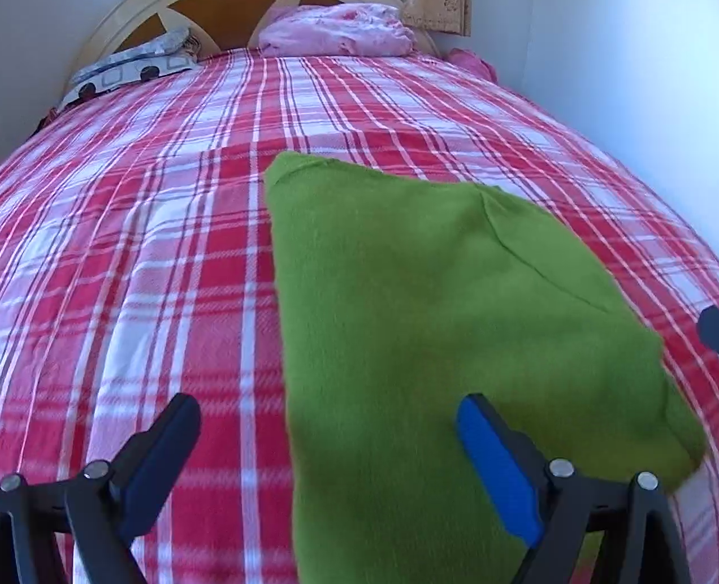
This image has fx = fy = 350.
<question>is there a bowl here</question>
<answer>no</answer>
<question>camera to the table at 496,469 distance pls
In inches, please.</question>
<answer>not found</answer>
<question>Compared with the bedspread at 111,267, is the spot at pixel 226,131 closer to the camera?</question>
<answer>no</answer>
